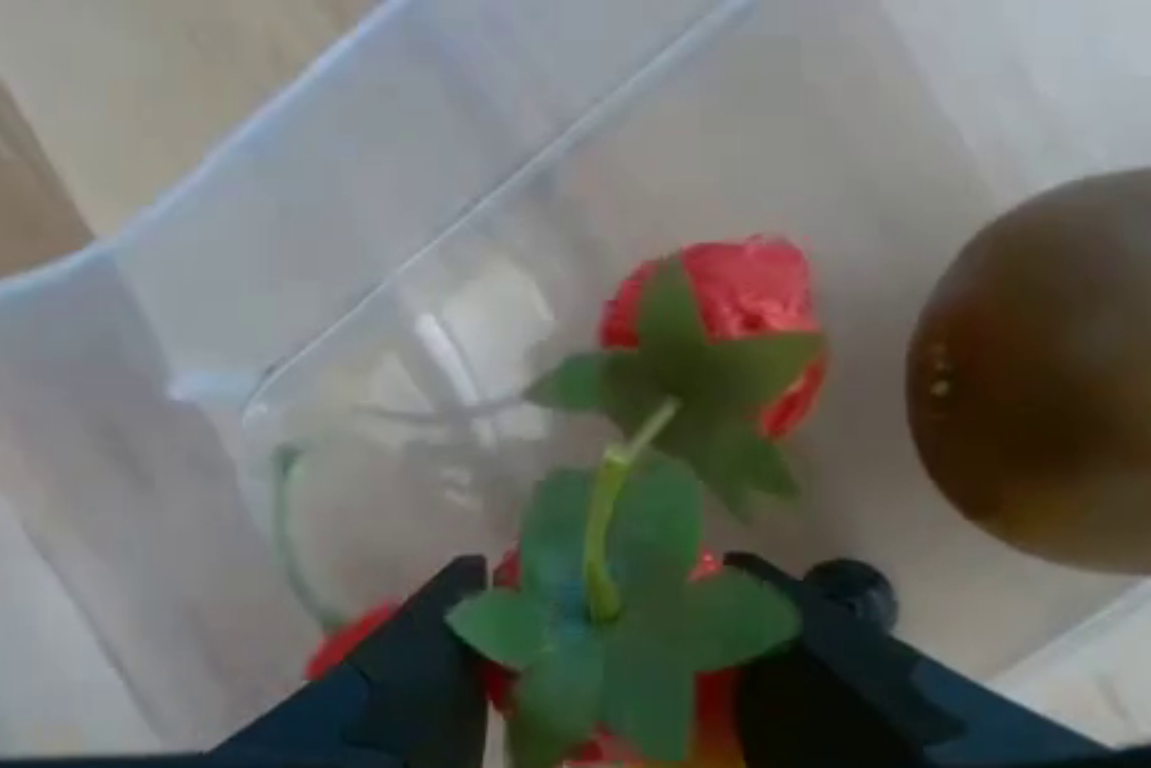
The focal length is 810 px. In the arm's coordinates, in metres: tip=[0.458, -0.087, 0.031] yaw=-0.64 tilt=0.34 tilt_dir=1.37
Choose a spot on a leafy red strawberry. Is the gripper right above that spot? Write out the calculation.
Leafy red strawberry: at (604, 626)
Spot straight below the gripper: (616, 589)
Offset right in the image: about 0.000 m
Offset up in the image: about 0.001 m
Image right, in the arm's axes = (cos(yaw), sin(yaw)) = (cos(-0.64), sin(-0.64)) = (0.802, -0.597)
Image up, in the arm's axes = (-sin(yaw), cos(yaw)) = (0.597, 0.802)
Move = offset right * image right + offset up * image up = 0.000 * (0.802, -0.597) + 0.001 * (0.597, 0.802) = (0.001, 0.001) m
Target = tip + move = (0.458, -0.087) + (0.001, 0.001) = (0.459, -0.086) m
Distance to move = sqrt(0.001^2 + 0.001^2) = 0.001 m
Lined up (within 0.02 m)? 0.001 < 0.02, so yes
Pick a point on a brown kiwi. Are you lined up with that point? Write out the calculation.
Brown kiwi: at (1124, 363)
Spot straight below the gripper: (616, 589)
Offset right in the image: about 0.056 m
Offset up in the image: about 0.029 m
Image right, in the arm's axes = (cos(yaw), sin(yaw)) = (cos(-0.64), sin(-0.64)) = (0.802, -0.597)
Image up, in the arm's axes = (-sin(yaw), cos(yaw)) = (0.597, 0.802)
Move = offset right * image right + offset up * image up = 0.056 * (0.802, -0.597) + 0.029 * (0.597, 0.802) = (0.062, -0.010) m
Target = tip + move = (0.458, -0.087) + (0.062, -0.010) = (0.520, -0.097) m
Distance to move = sqrt(0.062^2 + (-0.010)^2) = 0.063 m
Lined up (within 0.02 m)? 0.063 >= 0.02, so no
